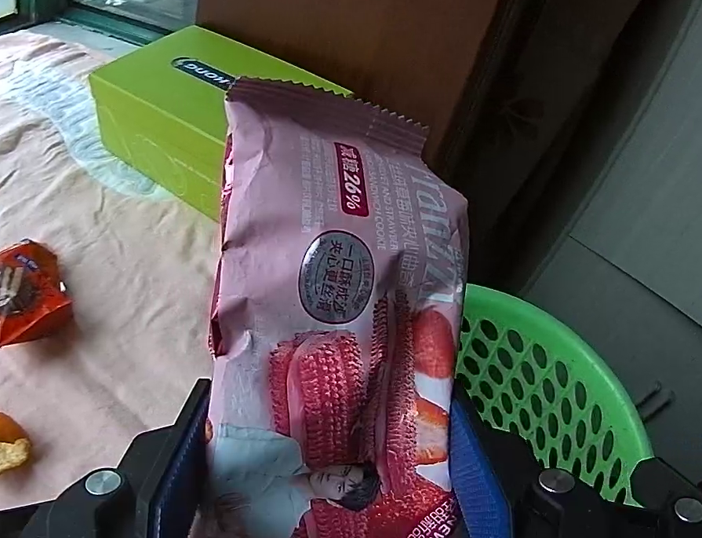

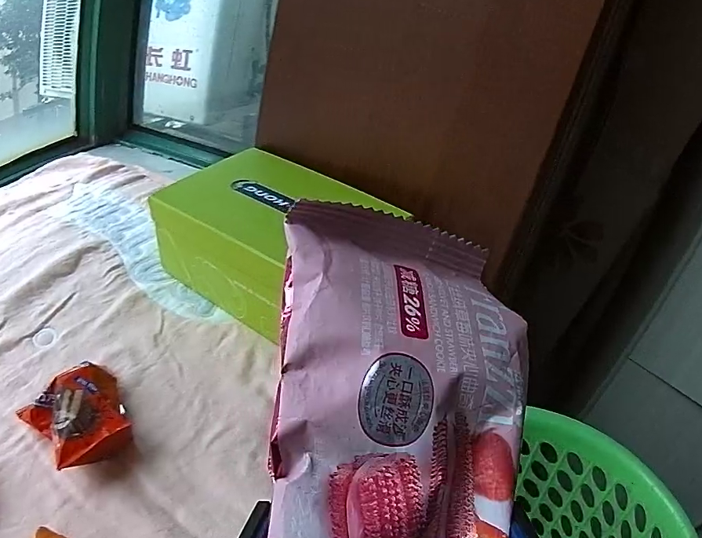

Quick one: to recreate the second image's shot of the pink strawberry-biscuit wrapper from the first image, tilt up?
yes
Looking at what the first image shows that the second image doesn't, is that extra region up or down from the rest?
down
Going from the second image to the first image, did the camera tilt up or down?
down
